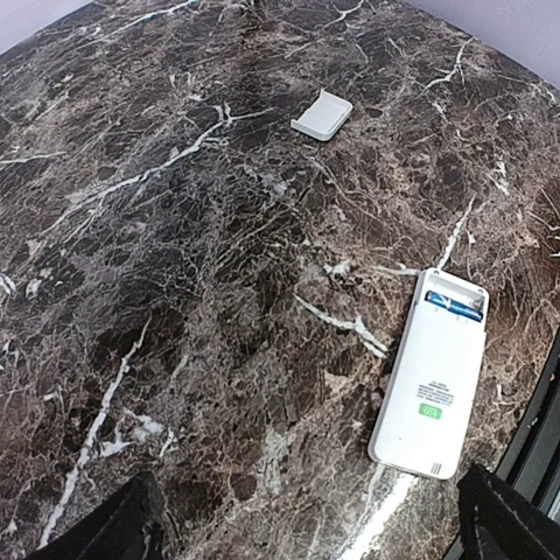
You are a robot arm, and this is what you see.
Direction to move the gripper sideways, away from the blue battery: left.
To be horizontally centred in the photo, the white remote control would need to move left.
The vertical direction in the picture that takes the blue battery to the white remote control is down.
